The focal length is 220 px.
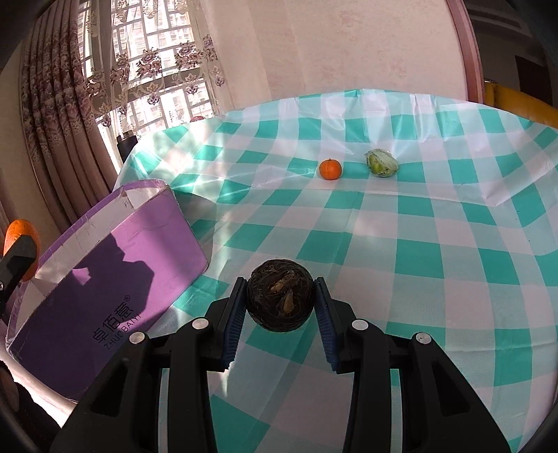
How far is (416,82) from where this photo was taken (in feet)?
1.742

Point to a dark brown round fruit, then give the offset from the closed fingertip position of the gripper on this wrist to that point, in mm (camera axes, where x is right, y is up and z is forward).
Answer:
(280, 300), offset (-1, 2, -26)

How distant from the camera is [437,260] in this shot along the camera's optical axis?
0.621 ft

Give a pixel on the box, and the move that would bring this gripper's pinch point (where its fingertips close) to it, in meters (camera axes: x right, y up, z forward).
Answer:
(105,279), offset (-0.169, -0.010, 0.021)

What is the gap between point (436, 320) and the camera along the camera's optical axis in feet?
0.456

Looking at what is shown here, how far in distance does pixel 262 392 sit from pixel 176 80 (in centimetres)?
137.3

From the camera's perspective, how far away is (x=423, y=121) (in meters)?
0.335

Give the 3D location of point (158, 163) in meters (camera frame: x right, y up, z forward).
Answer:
(-0.271, 0.149, 0.401)

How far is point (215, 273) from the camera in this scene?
0.260m

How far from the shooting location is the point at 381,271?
0.203m

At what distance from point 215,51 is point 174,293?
1278 mm

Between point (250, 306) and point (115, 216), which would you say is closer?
point (250, 306)

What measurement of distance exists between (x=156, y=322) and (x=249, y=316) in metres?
0.120

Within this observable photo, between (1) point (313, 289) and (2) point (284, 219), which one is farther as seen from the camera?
(2) point (284, 219)

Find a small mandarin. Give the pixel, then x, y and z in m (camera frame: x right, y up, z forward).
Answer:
(330, 169), at (0.094, 0.116, 0.387)

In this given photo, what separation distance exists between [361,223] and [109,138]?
3.691 ft

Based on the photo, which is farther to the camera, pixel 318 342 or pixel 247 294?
pixel 318 342

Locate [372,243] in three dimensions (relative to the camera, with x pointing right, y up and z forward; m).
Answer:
(0.109, -0.015, 0.238)

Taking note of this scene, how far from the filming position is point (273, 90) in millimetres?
829

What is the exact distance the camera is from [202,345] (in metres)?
0.069
